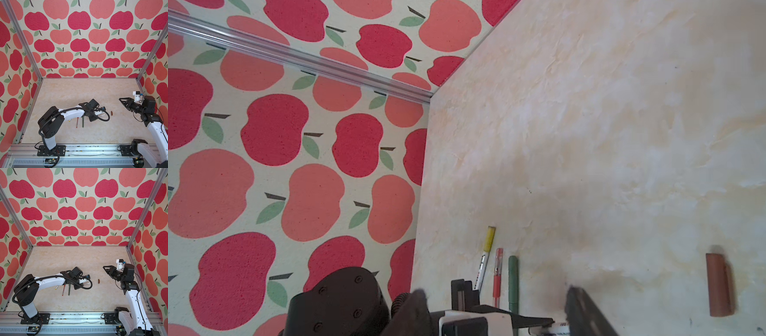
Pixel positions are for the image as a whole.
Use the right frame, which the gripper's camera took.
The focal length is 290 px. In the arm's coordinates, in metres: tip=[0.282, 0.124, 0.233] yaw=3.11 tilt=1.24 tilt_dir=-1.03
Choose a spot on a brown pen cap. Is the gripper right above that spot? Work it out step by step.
Brown pen cap: pixel (719, 284)
Where the gripper would land: (758, 291)
Gap right in the image ~ -0.020 m
Gap up in the image ~ 0.004 m
Image right, in the arm's axes = (cos(yaw), sin(yaw)) = (cos(3.11), sin(3.11)) = (-1.000, 0.032)
Image up, in the arm's axes = (-sin(yaw), cos(yaw)) = (-0.032, -1.000)
Move = gap right * image right + gap up * image up = -0.020 * (-1.000, 0.032) + 0.004 * (-0.032, -1.000) = (0.020, -0.005) m
Goal = tip + move = (0.282, 0.124) + (0.020, -0.005) = (0.302, 0.119) m
Length of the move = sqrt(0.020**2 + (-0.005)**2) = 0.021 m
Lined up (within 0.02 m)? 0.021 >= 0.02, so no
